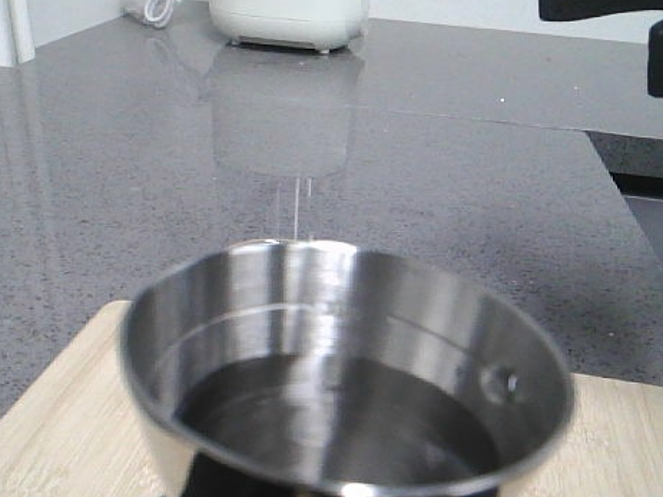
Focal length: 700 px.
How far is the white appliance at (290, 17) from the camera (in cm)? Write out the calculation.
True size ≈ 20.4 cm
Edges: (212, 17), (367, 17)
Size in the image = 367 - 212 = 155 px
Depth = focal length × true size / size in the image = 700 × 20.4 / 155 = 92.1 cm
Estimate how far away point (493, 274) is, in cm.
42.1
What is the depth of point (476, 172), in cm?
57.9
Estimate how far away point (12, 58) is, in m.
0.780
